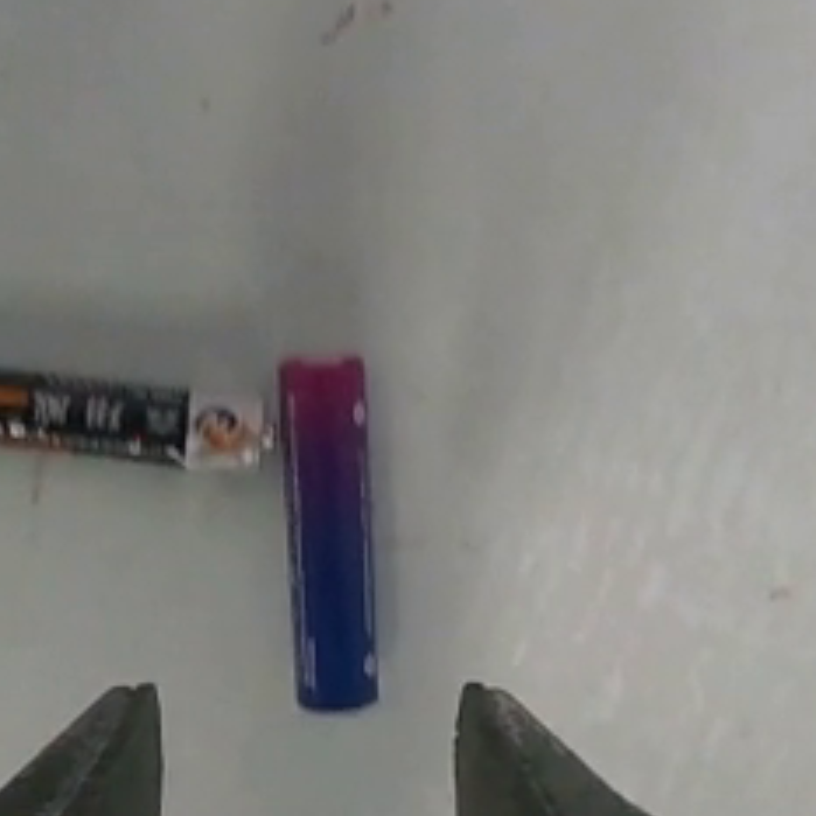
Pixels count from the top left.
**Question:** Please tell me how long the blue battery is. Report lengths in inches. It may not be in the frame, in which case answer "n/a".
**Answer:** approximately 1.7 inches

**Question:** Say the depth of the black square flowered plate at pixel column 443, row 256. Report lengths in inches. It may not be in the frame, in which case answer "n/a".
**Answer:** n/a

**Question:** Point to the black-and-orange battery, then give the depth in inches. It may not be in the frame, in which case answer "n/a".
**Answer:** column 85, row 404, 6.2 inches

